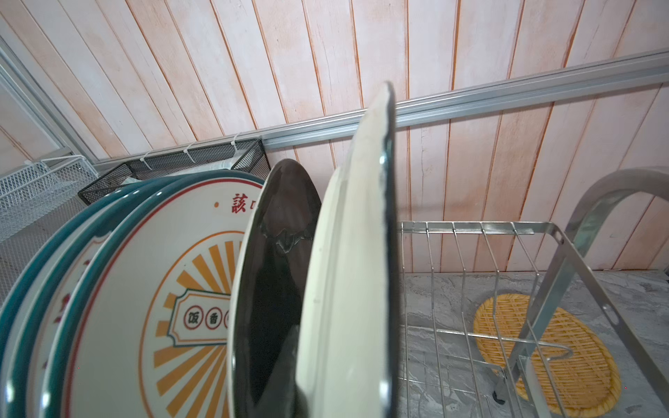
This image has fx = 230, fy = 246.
how far between pixel (x=53, y=109) and pixel (x=421, y=178)
Report lengths in m. Just the number. Answer: 0.782
How much more distant than pixel (x=198, y=184) is pixel (x=53, y=109) in m? Just the number. Answer: 0.348
Quick one: depth of pixel (x=106, y=293) in m? Just the number. Answer: 0.102
Pixel (x=41, y=17) is how far from the camera in m? Just the number. Answer: 0.410
what is distance between pixel (x=237, y=121) and pixel (x=106, y=293)
Report lengths in m. Just the number. Answer: 0.414
please estimate depth for pixel (x=237, y=121)
Report lengths in m. Just the number. Answer: 0.463
Checking: how far is pixel (x=421, y=178) from my camera right now in m? Just the number. Answer: 0.462
Not the pixel distance, the real one: how far is pixel (x=536, y=388) from pixel (x=198, y=184) in m? Just the number. Answer: 0.388
